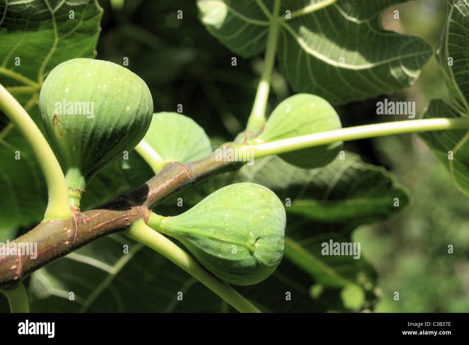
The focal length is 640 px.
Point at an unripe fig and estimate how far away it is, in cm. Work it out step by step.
Location: (92, 116)
Opposite edges: (71, 196), (108, 62)
Apparent span = √((108 - 71)² + (196 - 62)²) = 139 px
Real span ≈ 5.0 cm
Depth = focal length × real span / apparent span = 640 × 5.0 / 139 = 23.0 cm
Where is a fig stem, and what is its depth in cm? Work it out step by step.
Location: (187, 263)
Opposite edges: (132, 224), (259, 311)
Apparent span = √((259 - 132)² + (311 - 224)²) = 154 px
Real span ≈ 5.8 cm
Depth = focal length × real span / apparent span = 640 × 5.8 / 154 = 24.1 cm
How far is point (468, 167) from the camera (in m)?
0.32
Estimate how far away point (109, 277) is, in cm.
34.4
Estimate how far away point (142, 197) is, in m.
0.24
